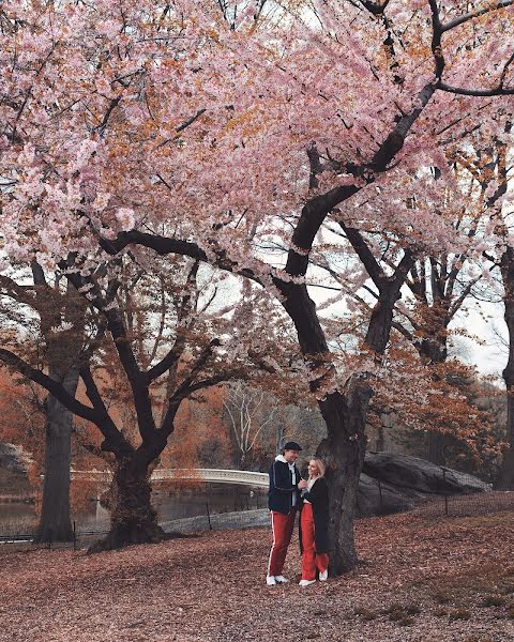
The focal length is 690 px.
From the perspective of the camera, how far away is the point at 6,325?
548 inches

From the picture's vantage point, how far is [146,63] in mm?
8508

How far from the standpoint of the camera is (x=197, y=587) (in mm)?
7656

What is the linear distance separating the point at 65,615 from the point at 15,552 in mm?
8435

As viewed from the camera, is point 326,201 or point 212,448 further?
point 212,448

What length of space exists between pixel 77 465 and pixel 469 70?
72.9 feet

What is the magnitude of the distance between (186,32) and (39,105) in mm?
2487

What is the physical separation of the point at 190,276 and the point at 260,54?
5.77 metres

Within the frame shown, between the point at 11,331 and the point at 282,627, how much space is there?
9.68 metres

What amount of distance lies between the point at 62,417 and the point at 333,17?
1273 centimetres

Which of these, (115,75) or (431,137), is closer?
(431,137)

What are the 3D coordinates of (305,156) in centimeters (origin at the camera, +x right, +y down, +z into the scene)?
(62, -208, 874)

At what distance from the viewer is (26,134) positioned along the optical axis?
325 inches

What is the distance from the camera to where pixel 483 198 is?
992 cm

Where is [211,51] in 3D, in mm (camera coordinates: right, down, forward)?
(-573, -3389, 8703)

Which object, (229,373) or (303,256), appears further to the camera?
(229,373)

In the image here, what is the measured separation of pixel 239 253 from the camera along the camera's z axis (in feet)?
23.5

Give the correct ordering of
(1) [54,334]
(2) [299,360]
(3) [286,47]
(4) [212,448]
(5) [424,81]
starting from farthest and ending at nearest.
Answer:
1. (4) [212,448]
2. (1) [54,334]
3. (2) [299,360]
4. (3) [286,47]
5. (5) [424,81]

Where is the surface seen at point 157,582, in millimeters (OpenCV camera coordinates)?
(-1194, 3156, 8336)

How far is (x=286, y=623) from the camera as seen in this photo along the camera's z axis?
571cm

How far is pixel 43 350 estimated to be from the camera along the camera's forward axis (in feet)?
43.8

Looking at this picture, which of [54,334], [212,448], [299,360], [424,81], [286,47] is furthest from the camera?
[212,448]

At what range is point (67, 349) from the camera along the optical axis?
1324 centimetres
